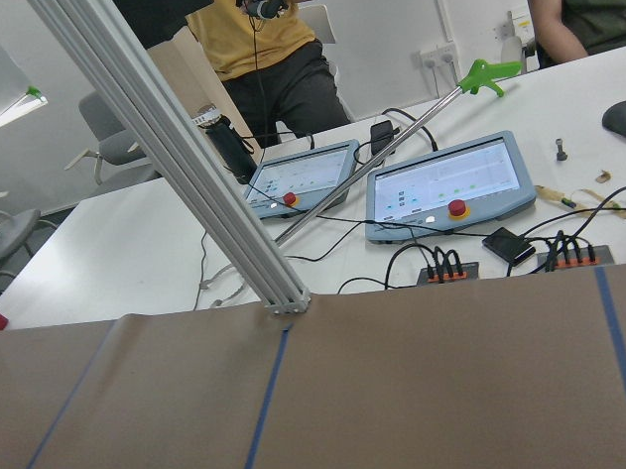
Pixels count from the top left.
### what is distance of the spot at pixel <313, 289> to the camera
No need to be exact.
Roughly 85 centimeters.

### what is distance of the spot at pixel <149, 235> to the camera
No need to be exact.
Roughly 130 centimeters.

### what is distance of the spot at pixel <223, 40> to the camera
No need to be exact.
Roughly 145 centimeters.

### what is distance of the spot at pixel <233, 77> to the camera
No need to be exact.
Roughly 150 centimeters.

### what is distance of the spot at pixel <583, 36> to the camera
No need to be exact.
Roughly 126 centimeters.

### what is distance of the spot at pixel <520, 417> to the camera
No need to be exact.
Roughly 45 centimeters.

